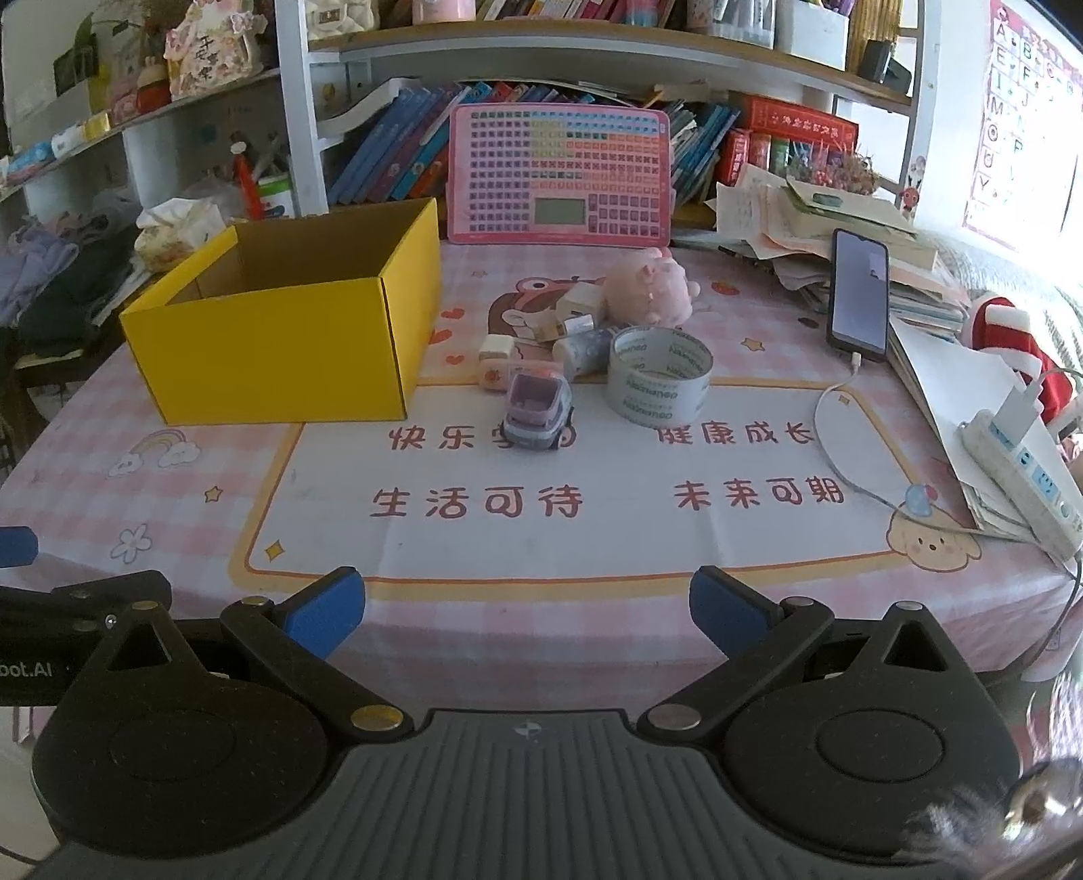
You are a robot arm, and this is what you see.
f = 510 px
Operator: Could you figure out which of the pink keyboard toy and the toy car is farther away? Tell me briefly.
Robot: The pink keyboard toy is deeper.
Operator: closest to cam between the open yellow cardboard box and the pink plush pig? Tell me briefly.
Robot: That would be the open yellow cardboard box.
Operator: Please report the distance between the lens and the small bottle. Roughly is fine. Tell me briefly.
Robot: Estimated at 406 millimetres.
Operator: To grasp the small bottle, what opening width is needed? Roughly is fine. Tell me briefly.
Robot: That'd be about 46 millimetres.
Operator: Tell me how far into the scene the phone sits, measured from the camera. Roughly is fine. Tell me briefly.
Robot: 456 millimetres from the camera.
